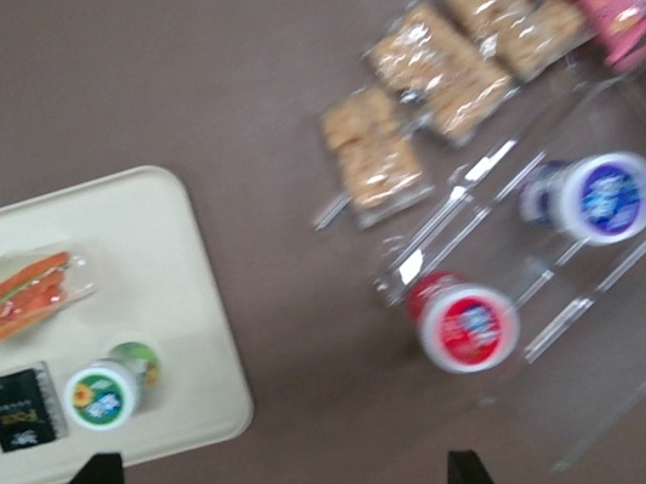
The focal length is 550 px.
**Question:** Guess how far pixel (202, 289) is from the lens. (in cm) Round it.
**Answer:** 52 cm

**Question:** Distance, the tray at (192, 282) to pixel (580, 470)? (in cm) Round it. Not visible? Then just say 'absent'.
**Answer:** 42 cm

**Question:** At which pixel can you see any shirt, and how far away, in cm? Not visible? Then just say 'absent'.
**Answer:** absent

**Question:** Range to pixel (539, 265)? (in cm) Round it.
**Answer:** 51 cm

